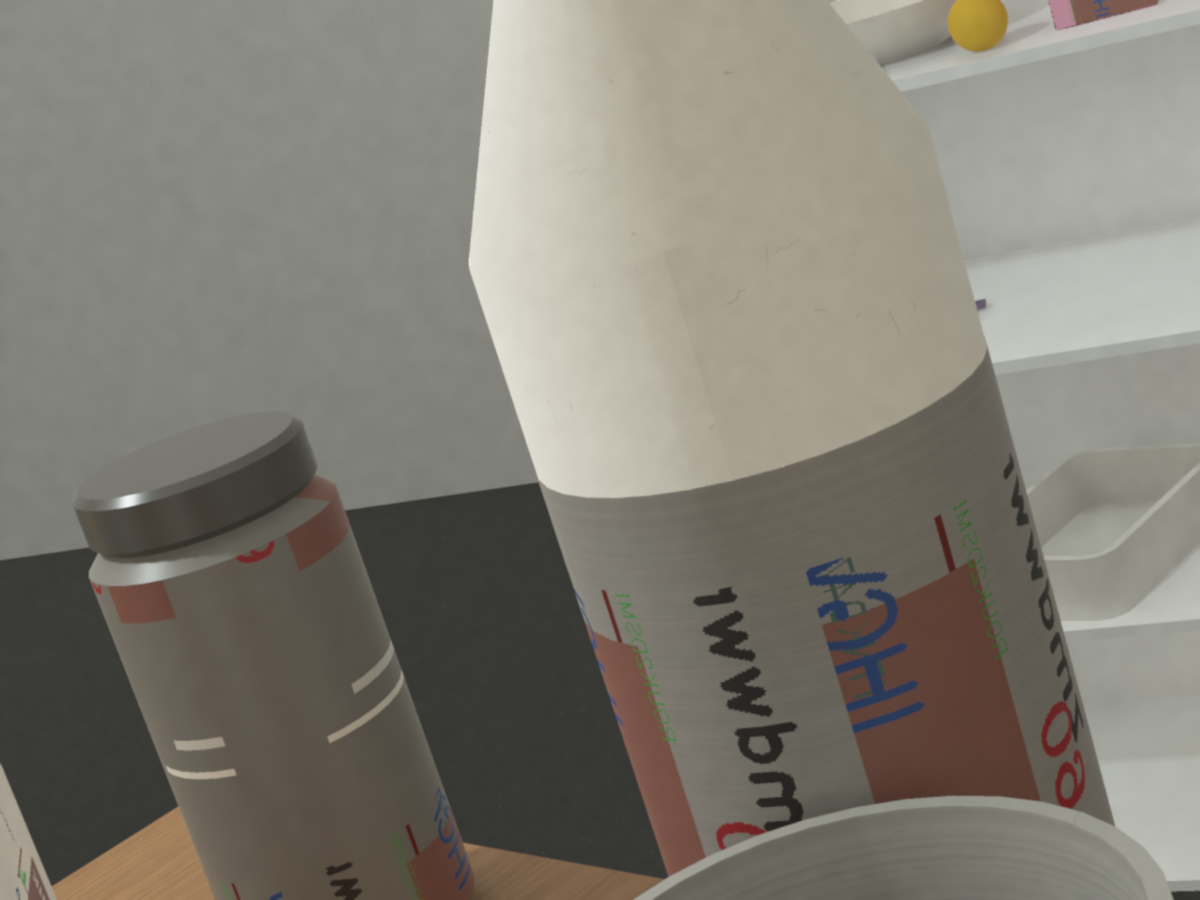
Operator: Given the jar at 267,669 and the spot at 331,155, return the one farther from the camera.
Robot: The spot at 331,155.
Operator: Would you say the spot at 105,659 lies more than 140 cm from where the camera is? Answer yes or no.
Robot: Yes.
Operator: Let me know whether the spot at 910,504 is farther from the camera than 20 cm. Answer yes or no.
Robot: Yes.
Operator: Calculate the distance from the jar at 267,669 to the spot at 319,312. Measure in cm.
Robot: 274 cm.
